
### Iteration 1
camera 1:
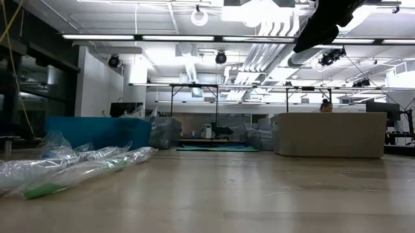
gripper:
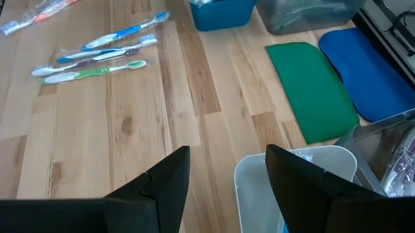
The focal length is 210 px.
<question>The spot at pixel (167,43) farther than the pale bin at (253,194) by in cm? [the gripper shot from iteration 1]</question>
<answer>around 12.3 cm</answer>
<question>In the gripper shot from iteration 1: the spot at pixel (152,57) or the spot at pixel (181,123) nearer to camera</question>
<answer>the spot at pixel (181,123)</answer>

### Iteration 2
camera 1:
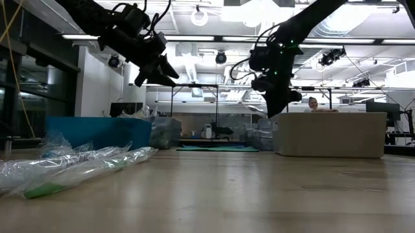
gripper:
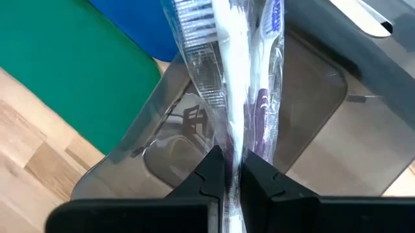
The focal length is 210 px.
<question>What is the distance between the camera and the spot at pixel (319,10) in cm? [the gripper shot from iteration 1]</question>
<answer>around 37.5 cm</answer>
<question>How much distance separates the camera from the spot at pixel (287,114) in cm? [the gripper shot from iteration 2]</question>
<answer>around 18.6 cm</answer>
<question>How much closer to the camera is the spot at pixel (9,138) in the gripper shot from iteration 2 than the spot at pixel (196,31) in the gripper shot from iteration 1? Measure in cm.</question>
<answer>21.7 cm</answer>
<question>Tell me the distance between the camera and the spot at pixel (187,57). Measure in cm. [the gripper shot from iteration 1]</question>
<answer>around 39.5 cm</answer>
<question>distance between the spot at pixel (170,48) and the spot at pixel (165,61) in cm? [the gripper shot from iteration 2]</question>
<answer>around 1.2 cm</answer>
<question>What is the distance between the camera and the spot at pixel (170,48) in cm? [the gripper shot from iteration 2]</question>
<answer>around 18.3 cm</answer>
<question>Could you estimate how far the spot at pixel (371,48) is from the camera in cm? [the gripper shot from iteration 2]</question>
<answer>around 15.3 cm</answer>
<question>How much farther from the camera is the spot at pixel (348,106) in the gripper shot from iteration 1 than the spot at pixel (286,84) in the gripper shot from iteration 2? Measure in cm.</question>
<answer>16.1 cm</answer>
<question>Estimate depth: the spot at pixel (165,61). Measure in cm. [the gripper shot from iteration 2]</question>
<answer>around 18.6 cm</answer>
